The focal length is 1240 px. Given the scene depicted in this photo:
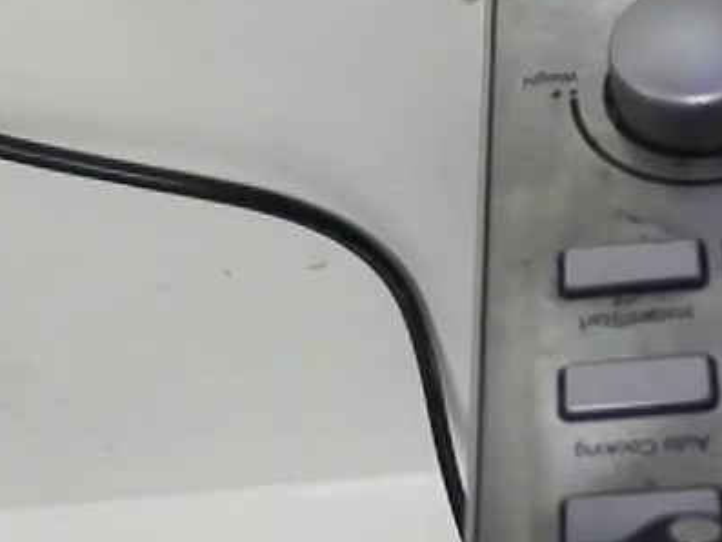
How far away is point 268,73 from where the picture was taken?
13.57 inches

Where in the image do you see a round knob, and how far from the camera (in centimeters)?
(695, 64), 20.0 centimeters

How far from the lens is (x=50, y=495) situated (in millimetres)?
562

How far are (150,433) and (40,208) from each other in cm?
14.0

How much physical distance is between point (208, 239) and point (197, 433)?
0.425ft

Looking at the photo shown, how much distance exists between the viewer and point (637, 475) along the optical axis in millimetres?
172

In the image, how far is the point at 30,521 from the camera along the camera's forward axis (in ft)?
1.881

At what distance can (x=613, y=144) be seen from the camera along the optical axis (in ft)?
0.684

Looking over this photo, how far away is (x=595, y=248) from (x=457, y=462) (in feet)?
1.004

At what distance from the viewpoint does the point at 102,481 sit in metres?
0.550

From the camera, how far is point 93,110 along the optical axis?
1.193 ft

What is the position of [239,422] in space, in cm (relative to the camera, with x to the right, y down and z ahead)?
(-4.4, 5.9, 50.1)

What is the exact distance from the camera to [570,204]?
20.3 cm

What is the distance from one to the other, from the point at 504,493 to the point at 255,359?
11.51 inches

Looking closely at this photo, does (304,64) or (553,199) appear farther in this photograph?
(304,64)

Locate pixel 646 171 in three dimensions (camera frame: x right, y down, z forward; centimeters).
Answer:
(4.7, -1.7, 20.3)
